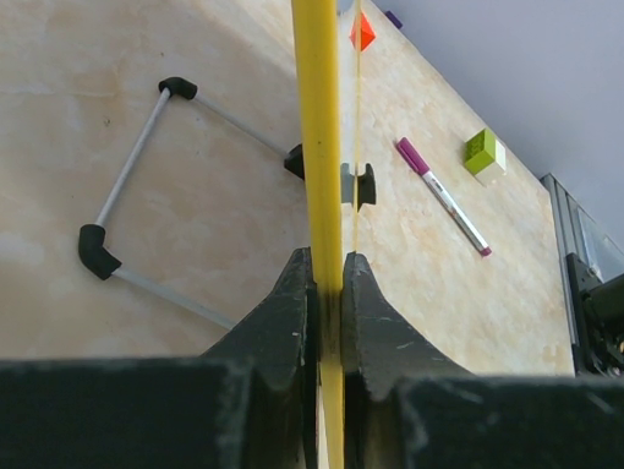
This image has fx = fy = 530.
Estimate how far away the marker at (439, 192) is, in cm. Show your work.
Real span ≈ 14.3 cm
Edge pixels: (399, 140), (488, 255)
Span in pixels = √((488 - 399)² + (255 - 140)²) = 145 px
Depth = focal length · real span / span in pixels = 530 · 14.3 / 145 = 52.3 cm
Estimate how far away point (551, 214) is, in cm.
76.0
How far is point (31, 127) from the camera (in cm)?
25.2
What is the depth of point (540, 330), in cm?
51.7
